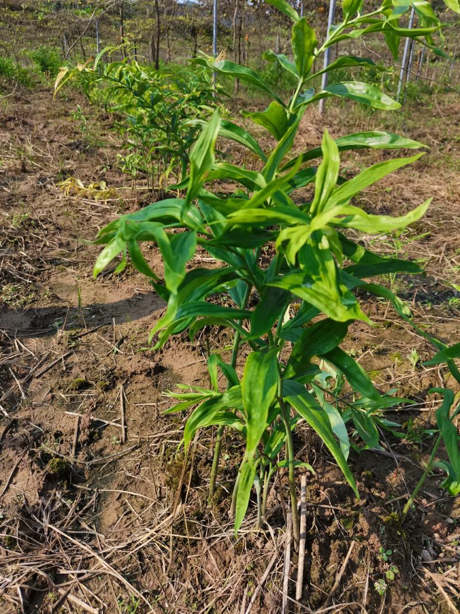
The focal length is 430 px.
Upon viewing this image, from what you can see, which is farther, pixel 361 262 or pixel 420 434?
pixel 420 434

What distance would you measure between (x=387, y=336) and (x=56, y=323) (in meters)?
1.92

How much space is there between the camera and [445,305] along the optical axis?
271cm

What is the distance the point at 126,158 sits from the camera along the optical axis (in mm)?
3672

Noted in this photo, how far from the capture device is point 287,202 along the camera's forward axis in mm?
901

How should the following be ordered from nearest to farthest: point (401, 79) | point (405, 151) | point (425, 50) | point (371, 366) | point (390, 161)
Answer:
1. point (390, 161)
2. point (371, 366)
3. point (405, 151)
4. point (401, 79)
5. point (425, 50)

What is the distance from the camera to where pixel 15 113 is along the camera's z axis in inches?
220

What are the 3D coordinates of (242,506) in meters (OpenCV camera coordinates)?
(0.04, 0.57, 1.22)

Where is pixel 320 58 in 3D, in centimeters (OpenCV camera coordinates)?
(192, -526, 913)

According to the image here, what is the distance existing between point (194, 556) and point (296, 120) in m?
1.40

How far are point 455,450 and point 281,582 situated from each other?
0.69 meters

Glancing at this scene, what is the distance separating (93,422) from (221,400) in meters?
0.98

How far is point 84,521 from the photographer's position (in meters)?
1.59

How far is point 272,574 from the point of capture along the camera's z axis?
4.58 feet

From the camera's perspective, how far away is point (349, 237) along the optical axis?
361 centimetres

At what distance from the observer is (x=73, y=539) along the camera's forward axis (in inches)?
60.0

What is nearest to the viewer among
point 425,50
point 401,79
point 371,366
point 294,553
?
point 294,553

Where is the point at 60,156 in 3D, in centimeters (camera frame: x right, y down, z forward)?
(-183, -163, 466)

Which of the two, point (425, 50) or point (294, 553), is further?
point (425, 50)

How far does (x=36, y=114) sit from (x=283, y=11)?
221 inches

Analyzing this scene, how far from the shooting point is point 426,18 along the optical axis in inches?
43.0

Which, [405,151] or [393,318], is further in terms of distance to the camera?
[405,151]

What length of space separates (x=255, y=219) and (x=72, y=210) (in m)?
3.36
